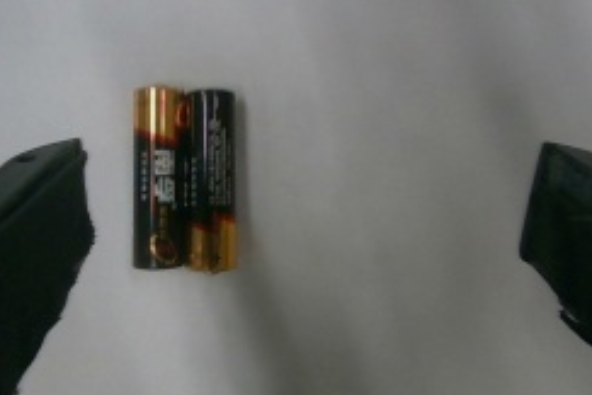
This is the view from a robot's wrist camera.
The estimated depth of the black-and-copper battery at (212,187) from the camera is 0.14 m.
Physically, the black-and-copper battery at (212,187) is about 0.05 m in length.
